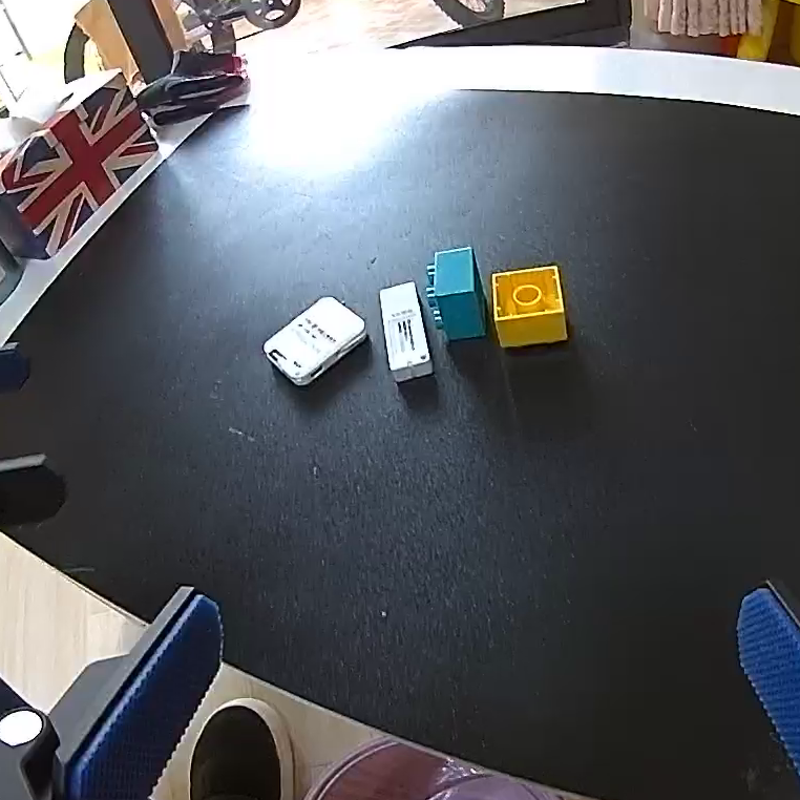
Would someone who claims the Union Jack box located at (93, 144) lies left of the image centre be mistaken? no
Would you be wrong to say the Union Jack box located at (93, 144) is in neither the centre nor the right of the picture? no
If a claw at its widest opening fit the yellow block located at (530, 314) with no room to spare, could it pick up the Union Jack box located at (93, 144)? no
